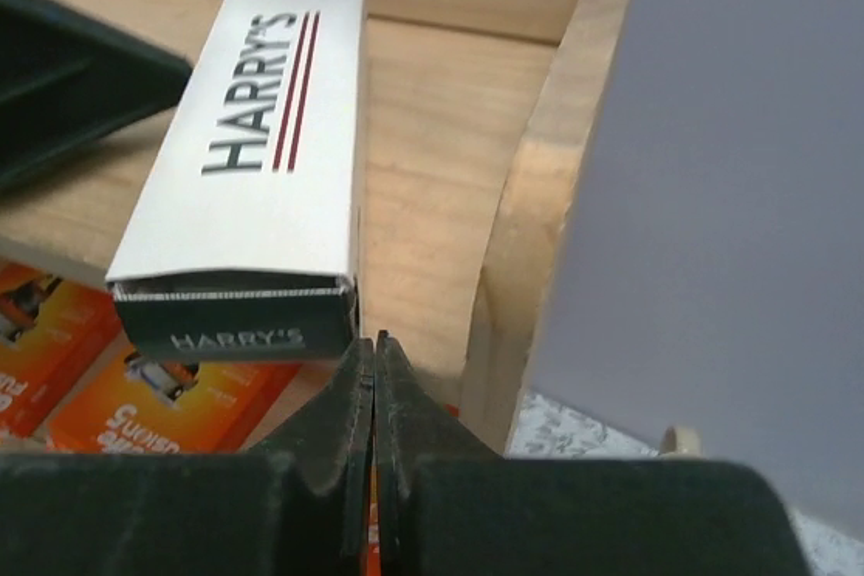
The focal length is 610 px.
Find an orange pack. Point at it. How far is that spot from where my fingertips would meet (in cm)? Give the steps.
Where the fingertips would meet: at (375, 353), depth ≈ 14.9 cm
Orange pack: at (144, 406), depth ≈ 37.3 cm
Ahead = object depth - fingertip depth = 37.3 - 14.9 = 22.4 cm
Right of the fingertips ≈ -14.4 cm
Down from the fingertips ≈ 6.2 cm
Straight-line distance = √(ahead² + right² + down²) = √(22.4² + (-14.4)² + 6.2²) = 27.3 cm
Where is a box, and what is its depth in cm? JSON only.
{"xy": [234, 267], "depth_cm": 13.6}
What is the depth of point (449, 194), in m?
0.204
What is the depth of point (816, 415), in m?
0.487
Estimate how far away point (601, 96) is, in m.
0.152
